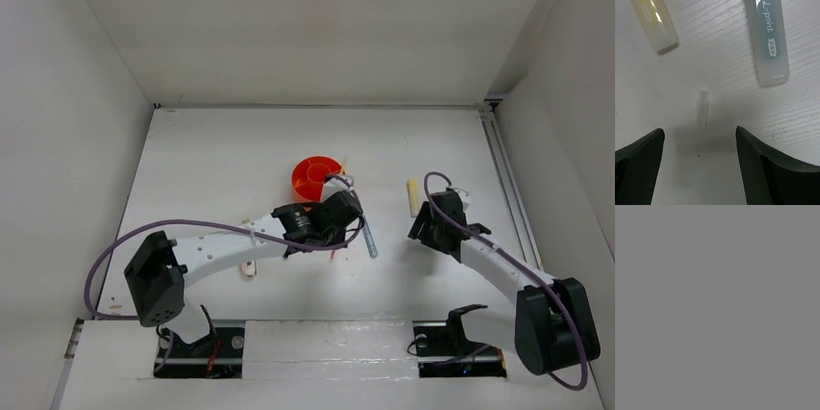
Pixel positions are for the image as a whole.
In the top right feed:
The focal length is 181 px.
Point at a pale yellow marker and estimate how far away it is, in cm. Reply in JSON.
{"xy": [654, 22], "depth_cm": 14.4}
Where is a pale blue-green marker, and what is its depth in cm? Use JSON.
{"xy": [769, 39], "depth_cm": 13.2}
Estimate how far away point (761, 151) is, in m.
0.091
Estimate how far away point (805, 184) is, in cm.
4.7
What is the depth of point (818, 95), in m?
0.147
